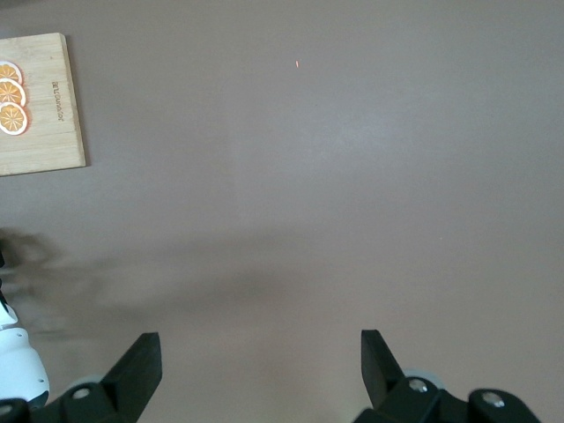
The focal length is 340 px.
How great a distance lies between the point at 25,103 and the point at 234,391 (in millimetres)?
675

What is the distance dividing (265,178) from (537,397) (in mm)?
681

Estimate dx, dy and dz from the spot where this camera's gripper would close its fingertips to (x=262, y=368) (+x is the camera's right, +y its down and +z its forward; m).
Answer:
(-0.033, 0.251, 0.514)

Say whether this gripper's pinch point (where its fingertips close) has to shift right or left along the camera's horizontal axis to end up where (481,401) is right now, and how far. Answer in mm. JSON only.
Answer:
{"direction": "right", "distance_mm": 67}

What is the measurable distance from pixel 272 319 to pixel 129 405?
1.844 feet

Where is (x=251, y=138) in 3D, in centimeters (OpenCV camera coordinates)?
(-6.0, -13.6, 62.8)

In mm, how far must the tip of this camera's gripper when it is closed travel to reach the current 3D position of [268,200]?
483

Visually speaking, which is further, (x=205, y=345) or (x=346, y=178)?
(x=205, y=345)

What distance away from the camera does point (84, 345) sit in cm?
68.5

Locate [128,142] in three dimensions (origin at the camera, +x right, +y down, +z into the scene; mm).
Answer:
(-292, -132, 635)

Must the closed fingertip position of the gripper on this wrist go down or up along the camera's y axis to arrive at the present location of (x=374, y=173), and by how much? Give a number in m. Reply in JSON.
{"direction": "up", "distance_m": 0.133}

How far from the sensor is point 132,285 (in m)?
0.67

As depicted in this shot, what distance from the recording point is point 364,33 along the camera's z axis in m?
0.60

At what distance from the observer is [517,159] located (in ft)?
2.02

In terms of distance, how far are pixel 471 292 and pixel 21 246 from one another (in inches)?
34.65

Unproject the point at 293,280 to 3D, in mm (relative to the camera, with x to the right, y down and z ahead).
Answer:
(19, 130, 655)

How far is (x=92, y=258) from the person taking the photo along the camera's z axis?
66.4 centimetres

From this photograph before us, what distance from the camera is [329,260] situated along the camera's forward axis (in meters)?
0.65

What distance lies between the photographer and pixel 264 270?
0.66m

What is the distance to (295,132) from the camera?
62.4cm

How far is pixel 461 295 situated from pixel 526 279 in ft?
0.41

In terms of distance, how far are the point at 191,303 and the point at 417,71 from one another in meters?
0.60

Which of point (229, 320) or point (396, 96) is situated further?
point (229, 320)

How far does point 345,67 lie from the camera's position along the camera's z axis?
0.61 meters

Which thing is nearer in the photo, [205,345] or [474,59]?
[474,59]
